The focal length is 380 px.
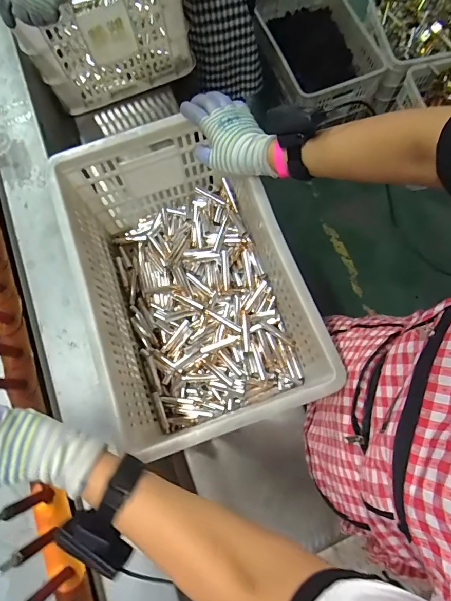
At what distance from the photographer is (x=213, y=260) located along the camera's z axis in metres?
0.731

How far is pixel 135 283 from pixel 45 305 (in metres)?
0.202

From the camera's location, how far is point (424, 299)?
1.510 m

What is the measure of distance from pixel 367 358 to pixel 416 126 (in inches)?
10.76

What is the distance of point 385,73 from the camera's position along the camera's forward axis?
144.7 cm

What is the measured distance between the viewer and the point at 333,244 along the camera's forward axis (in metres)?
1.552

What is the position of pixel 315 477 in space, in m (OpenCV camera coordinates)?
(0.140, 0.276, 0.589)

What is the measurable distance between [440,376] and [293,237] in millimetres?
1332

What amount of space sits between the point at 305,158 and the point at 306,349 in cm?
33.6

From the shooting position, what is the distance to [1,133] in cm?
70.5

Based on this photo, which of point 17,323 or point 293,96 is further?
point 293,96

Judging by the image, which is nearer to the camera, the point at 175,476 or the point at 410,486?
the point at 410,486

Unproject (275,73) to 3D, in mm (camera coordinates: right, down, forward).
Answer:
(192, -880, 1470)

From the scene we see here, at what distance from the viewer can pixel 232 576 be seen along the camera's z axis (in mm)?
306

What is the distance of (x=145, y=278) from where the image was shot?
0.765 meters

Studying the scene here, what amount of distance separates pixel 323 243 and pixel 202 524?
4.482 ft

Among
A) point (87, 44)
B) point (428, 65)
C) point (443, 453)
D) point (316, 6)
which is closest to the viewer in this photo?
point (443, 453)

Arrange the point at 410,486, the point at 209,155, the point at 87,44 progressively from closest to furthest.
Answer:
the point at 410,486, the point at 209,155, the point at 87,44

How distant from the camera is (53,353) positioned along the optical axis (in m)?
0.588

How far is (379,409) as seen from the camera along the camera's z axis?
411 mm

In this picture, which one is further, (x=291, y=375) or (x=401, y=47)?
(x=401, y=47)

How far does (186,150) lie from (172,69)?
39.1cm

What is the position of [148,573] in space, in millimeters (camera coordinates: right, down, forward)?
(-73, 259, 359)
